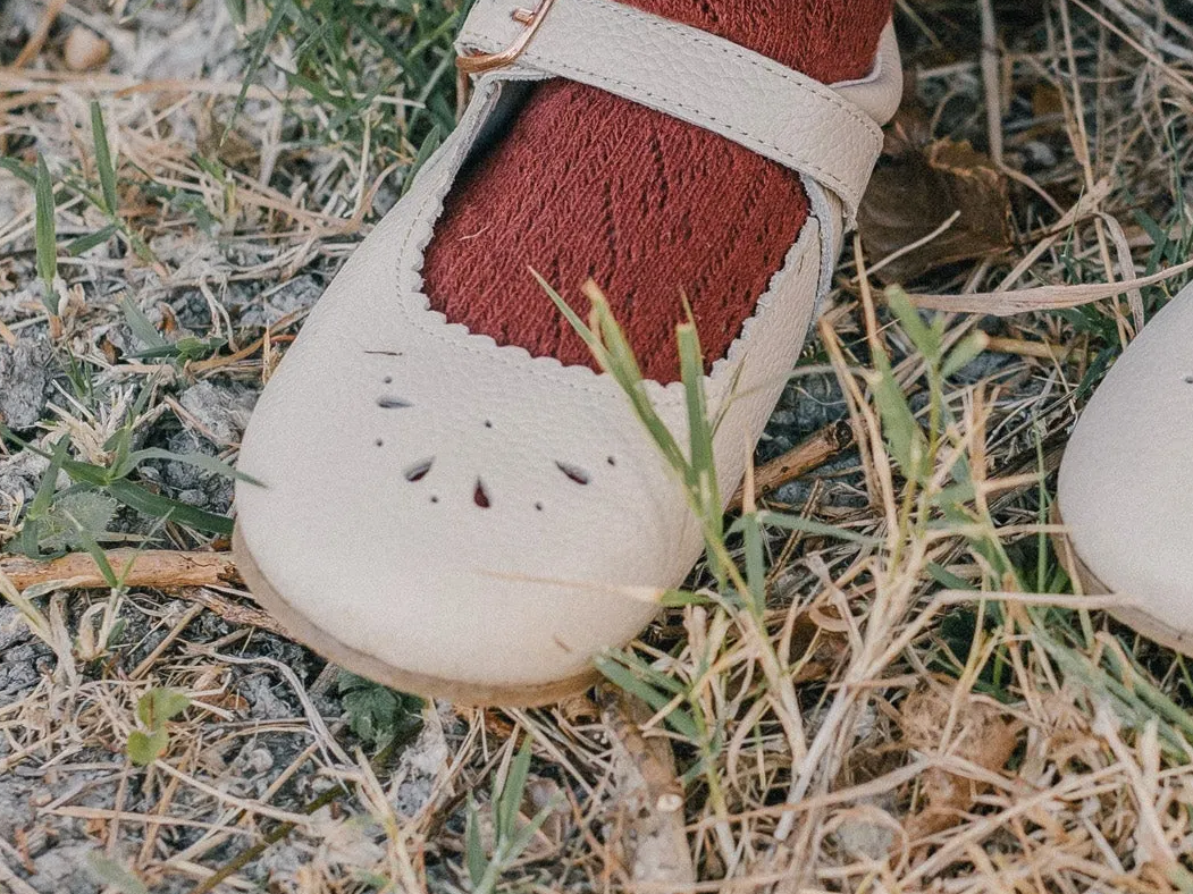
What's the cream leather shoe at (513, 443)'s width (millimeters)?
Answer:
Close to 64 mm.
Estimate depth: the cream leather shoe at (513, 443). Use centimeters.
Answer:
Its depth is about 41.0 cm.
